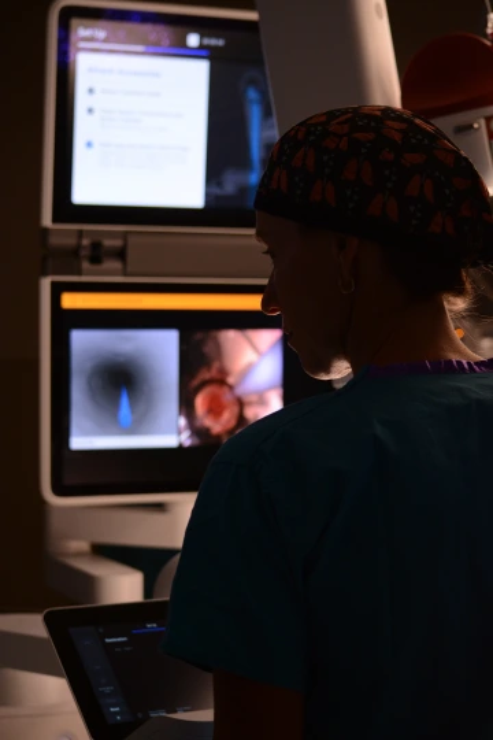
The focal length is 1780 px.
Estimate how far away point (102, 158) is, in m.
2.991
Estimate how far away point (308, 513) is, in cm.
198.5
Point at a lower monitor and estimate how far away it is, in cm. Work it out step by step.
Position in the image: (154, 380)
Endpoints: (44, 426), (280, 330)
Apparent size = √((280 - 44)² + (426 - 330)²) = 255 px
Real size ≈ 43.0 cm
Depth = focal length × real size / apparent size = 1780 × 43.0 / 255 = 300.2 cm
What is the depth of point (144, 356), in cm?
299.7
